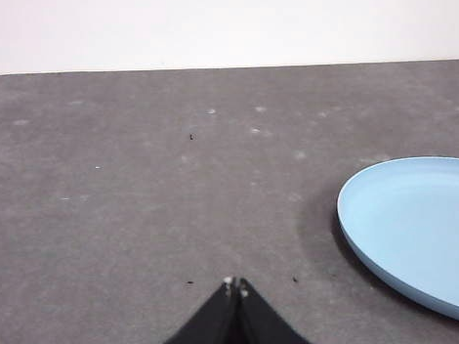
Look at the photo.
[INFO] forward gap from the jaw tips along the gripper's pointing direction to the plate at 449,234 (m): 0.204
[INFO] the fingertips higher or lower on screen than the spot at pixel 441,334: higher
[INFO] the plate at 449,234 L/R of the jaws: right
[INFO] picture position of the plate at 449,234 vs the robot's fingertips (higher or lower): higher
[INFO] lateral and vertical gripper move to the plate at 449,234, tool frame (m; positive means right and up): (0.167, -0.073)
